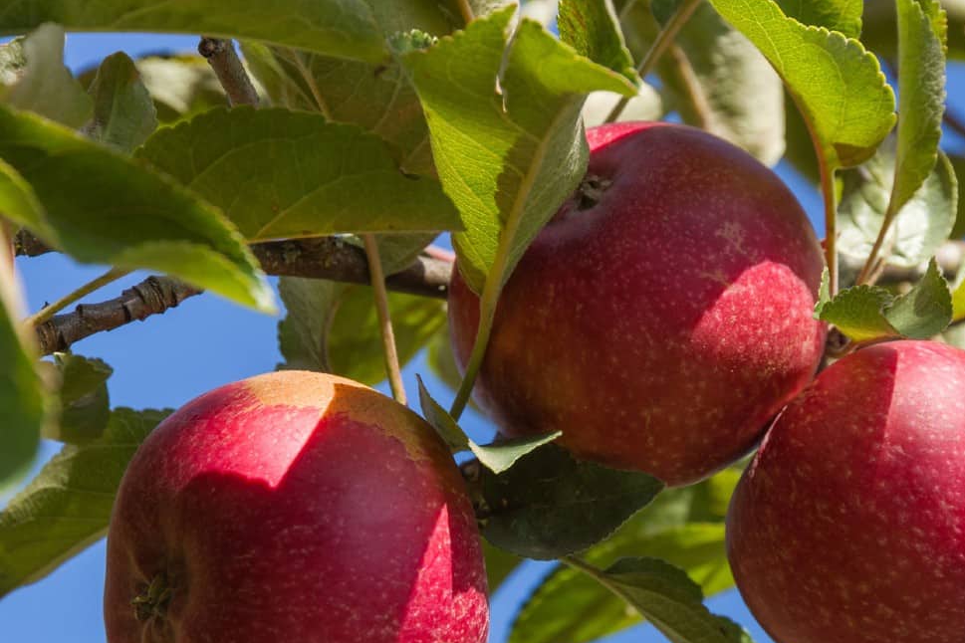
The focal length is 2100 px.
1. What's the z-distance of the green leaf at (295,176) from the camera?
0.385 metres
